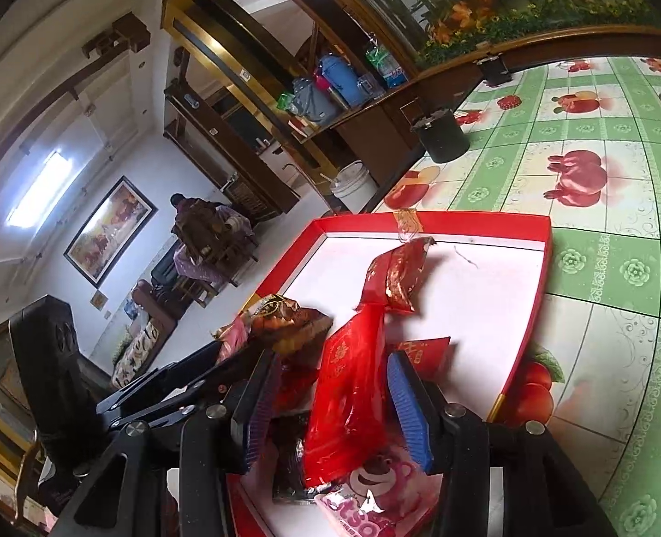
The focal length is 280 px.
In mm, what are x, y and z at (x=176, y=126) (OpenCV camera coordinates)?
(-2603, -2462, 3892)

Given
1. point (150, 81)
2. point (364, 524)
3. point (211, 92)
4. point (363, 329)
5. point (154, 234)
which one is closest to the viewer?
point (364, 524)

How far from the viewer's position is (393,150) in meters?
1.464

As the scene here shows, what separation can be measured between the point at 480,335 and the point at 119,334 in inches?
207.21

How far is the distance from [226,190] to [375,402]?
15.825 ft

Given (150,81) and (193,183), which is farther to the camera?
(193,183)

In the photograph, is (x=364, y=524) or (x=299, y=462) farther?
(x=299, y=462)

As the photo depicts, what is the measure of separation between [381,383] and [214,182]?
533.8 cm

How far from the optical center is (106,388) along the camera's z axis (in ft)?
10.634

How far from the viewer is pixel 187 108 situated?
2.948 meters

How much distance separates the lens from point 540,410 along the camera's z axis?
9.5 cm

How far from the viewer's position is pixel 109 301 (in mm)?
3828

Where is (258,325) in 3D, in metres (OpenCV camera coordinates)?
(-0.055, 0.043, 0.208)

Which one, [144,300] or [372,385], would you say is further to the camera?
[144,300]

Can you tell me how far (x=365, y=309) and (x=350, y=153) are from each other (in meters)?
2.132

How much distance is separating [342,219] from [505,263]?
0.179 m

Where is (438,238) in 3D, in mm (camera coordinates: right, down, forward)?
(87, -25, 218)

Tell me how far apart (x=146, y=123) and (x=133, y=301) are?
306.8 cm

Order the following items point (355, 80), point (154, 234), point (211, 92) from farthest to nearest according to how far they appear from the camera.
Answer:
point (154, 234) → point (211, 92) → point (355, 80)

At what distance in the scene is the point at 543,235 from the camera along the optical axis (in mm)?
141

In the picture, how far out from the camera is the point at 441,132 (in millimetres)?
298

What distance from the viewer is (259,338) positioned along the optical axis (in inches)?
7.70

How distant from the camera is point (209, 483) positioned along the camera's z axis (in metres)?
0.046
